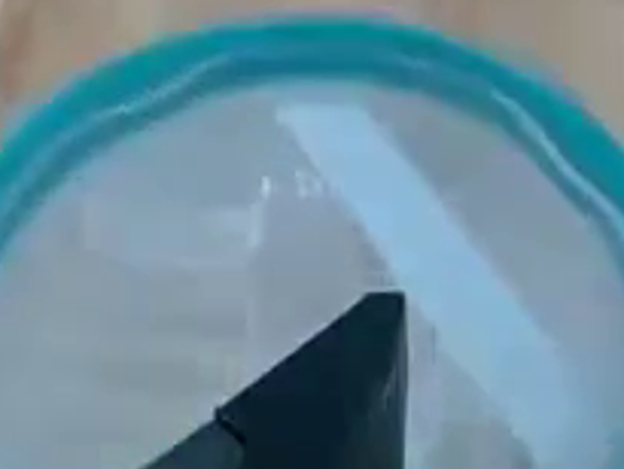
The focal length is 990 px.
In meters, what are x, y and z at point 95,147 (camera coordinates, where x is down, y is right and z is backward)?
(-0.014, -0.035, -0.167)

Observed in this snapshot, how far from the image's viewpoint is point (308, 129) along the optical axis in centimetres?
17.0

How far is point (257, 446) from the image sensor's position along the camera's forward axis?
0.072 metres

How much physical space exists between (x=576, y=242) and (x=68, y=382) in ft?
0.265

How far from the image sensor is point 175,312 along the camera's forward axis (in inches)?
6.38

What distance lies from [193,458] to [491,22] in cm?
22.2

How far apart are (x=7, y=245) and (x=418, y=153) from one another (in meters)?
0.067

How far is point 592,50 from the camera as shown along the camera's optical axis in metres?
0.265

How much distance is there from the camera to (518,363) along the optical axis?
0.148 m

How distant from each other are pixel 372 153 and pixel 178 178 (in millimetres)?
33

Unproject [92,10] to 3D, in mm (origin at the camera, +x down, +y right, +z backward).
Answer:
(-62, -60, -281)

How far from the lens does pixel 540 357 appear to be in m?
0.147

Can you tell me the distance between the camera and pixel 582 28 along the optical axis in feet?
0.882

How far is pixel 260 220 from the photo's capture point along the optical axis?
6.56 inches

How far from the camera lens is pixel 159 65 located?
16.9 centimetres

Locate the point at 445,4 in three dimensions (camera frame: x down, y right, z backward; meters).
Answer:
(-0.065, 0.038, -0.275)
